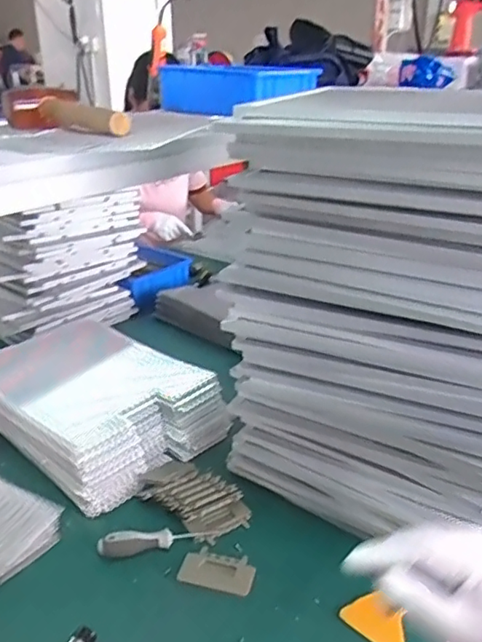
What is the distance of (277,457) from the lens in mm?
755

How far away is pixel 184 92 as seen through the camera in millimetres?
996

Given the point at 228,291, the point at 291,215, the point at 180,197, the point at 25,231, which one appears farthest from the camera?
the point at 180,197

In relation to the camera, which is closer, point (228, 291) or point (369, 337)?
point (369, 337)

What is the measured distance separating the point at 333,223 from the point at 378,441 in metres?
0.253

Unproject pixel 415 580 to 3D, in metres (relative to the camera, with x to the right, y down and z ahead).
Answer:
(0.114, 0.169, 0.372)

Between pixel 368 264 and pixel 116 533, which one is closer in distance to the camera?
pixel 368 264

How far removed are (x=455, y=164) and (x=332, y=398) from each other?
0.274 metres

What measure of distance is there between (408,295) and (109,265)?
818 mm

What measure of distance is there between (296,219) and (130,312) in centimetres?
80.5

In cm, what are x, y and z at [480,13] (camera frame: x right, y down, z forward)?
(65.0, -83.5, 158.0)

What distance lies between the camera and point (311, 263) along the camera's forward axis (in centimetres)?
57.2

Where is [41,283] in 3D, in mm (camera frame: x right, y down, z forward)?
(-386, -73, 1121)

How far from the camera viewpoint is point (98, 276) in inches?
47.77

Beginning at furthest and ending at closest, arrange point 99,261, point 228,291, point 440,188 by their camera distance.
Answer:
1. point 99,261
2. point 228,291
3. point 440,188

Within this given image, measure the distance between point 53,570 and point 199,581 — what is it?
177 mm

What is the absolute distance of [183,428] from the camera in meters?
0.844

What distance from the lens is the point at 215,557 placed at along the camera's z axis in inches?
27.27

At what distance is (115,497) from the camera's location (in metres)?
0.758

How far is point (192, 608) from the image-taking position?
63.4 centimetres

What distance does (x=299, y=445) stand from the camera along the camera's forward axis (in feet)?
2.432

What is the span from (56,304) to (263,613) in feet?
2.444
